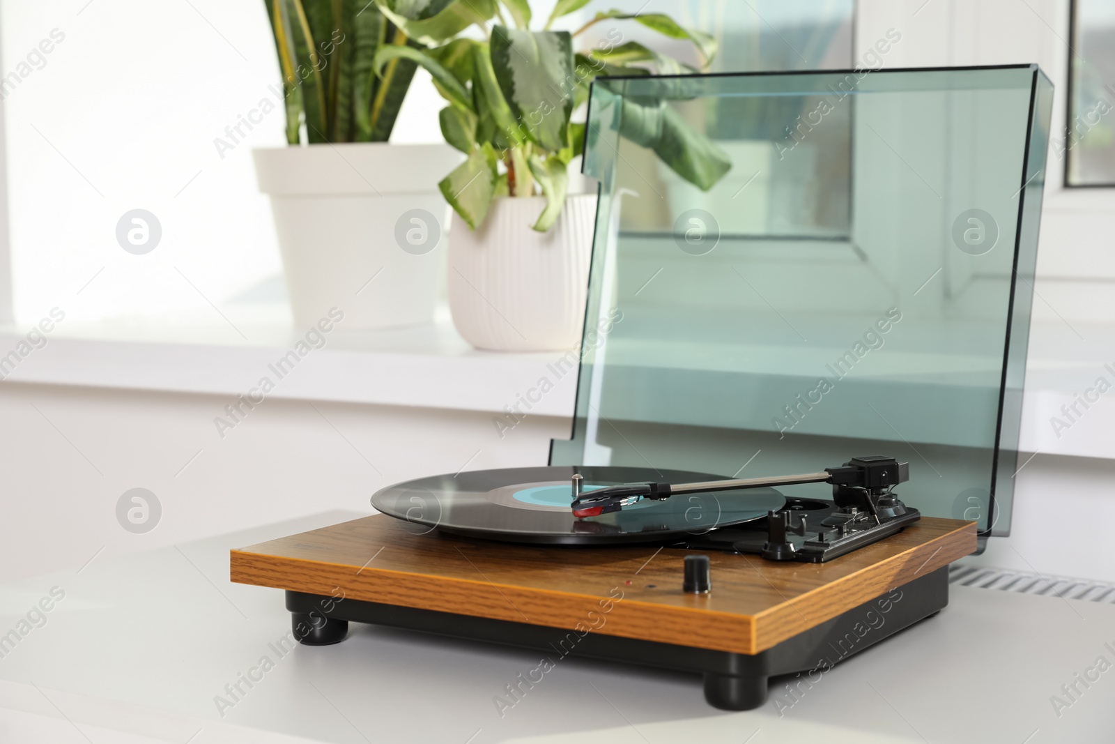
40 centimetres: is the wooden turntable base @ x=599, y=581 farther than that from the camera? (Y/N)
Y
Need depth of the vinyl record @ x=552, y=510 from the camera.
121.4 centimetres
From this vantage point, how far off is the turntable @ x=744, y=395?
148.2 centimetres
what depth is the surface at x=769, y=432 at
146.5 centimetres
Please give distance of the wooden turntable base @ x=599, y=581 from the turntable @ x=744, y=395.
41.2 centimetres
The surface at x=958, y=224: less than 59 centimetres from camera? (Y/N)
N
